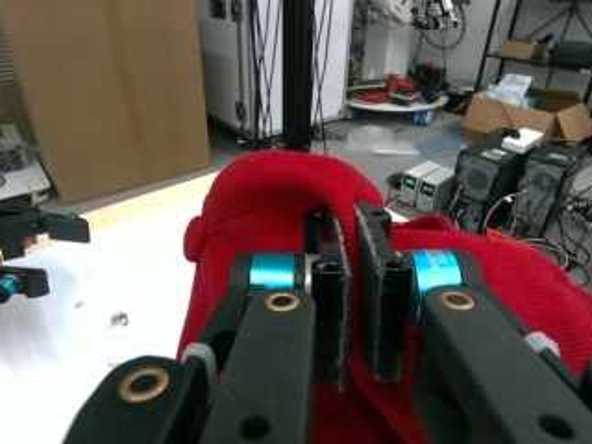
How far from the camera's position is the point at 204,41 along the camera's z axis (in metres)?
2.274

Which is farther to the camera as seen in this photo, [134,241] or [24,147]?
[24,147]

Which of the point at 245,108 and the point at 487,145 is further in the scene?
the point at 245,108

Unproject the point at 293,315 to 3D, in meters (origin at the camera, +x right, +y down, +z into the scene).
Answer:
(0.000, 0.015, 0.066)

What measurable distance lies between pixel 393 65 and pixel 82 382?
308.4 cm

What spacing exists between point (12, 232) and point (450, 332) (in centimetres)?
42.1

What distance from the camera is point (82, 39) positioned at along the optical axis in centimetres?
155.7

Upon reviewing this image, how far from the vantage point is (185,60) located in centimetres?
182.6

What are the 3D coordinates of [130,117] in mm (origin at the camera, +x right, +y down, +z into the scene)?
(-740, -468, 1803)

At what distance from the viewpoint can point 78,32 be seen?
1.538 m

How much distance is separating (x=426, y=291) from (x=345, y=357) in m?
0.024

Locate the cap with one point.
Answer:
(280, 198)

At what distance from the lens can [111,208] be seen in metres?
0.609

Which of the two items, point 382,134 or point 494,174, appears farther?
point 382,134

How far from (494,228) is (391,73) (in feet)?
5.690

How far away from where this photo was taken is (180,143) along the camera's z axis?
1.996 m

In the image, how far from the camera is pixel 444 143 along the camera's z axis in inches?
101.10

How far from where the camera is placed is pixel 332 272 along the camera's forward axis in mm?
81
